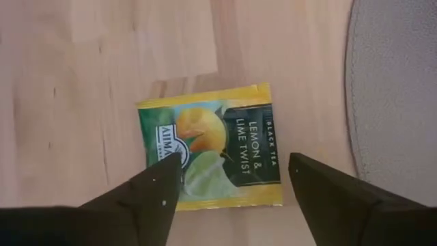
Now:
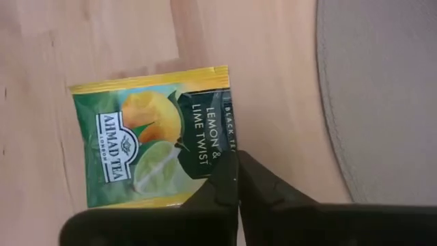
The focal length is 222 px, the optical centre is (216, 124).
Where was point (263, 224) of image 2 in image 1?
on the gripper
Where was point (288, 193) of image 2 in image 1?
on the gripper
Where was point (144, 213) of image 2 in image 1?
on the gripper
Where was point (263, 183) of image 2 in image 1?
on the gripper
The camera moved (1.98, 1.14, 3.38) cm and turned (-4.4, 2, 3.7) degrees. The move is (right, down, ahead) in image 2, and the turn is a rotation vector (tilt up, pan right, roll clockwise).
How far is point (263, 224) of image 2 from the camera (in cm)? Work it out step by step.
Match in image 1: it moves with the camera, so can't triangulate
Depth by eye: about 6.5 cm
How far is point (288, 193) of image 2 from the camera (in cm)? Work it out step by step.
Match in image 1: it moves with the camera, so can't triangulate
Depth by eye: about 6.5 cm
